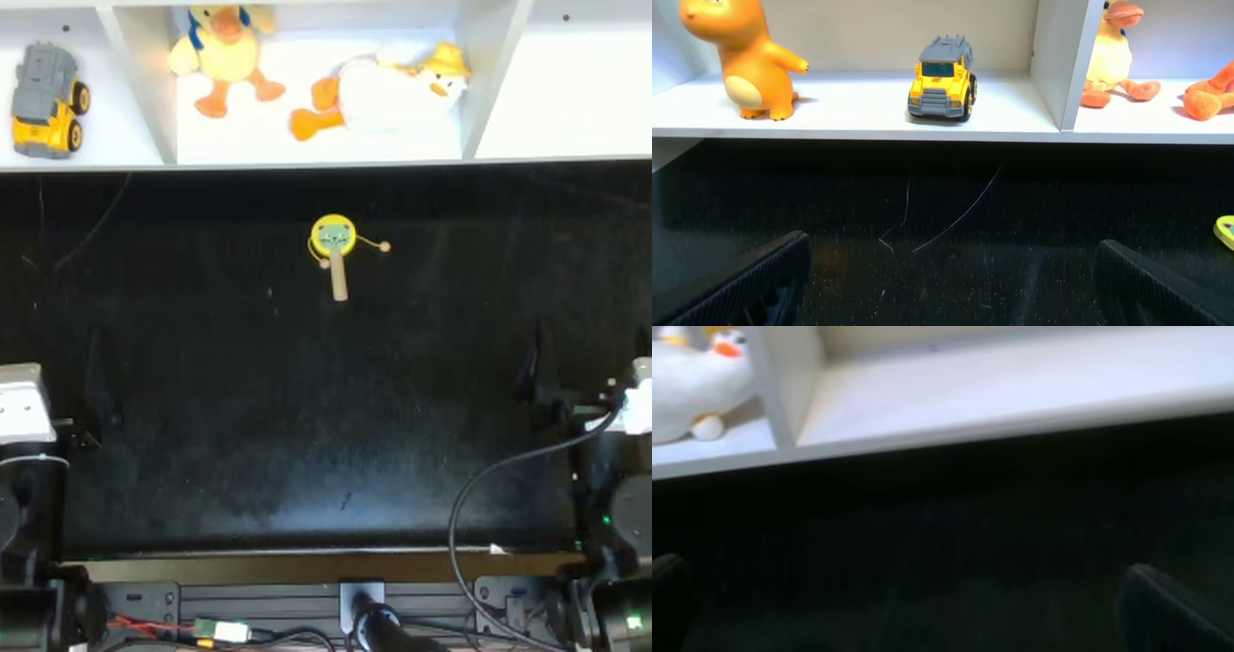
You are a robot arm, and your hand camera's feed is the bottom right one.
Ignoring sideways offset, the white duck at pixel column 674, row 391 is ahead of the fingertips along the gripper's axis by 0.22 meters.
